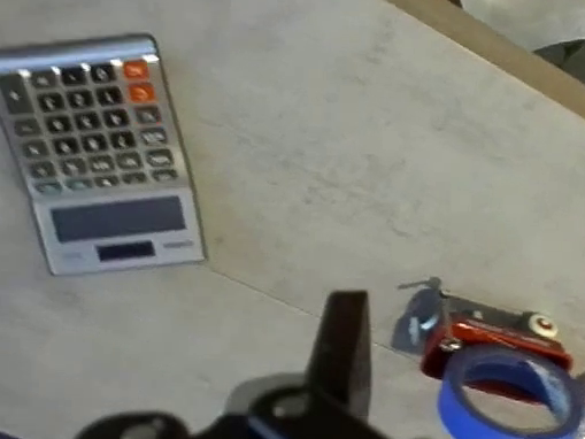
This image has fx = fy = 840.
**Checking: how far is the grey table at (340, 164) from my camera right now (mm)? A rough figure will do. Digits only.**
544

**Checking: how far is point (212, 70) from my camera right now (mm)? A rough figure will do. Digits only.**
519

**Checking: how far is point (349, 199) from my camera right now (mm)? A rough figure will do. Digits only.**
556

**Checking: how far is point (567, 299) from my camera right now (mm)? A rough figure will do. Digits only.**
575

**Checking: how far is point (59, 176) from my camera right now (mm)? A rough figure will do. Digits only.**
552

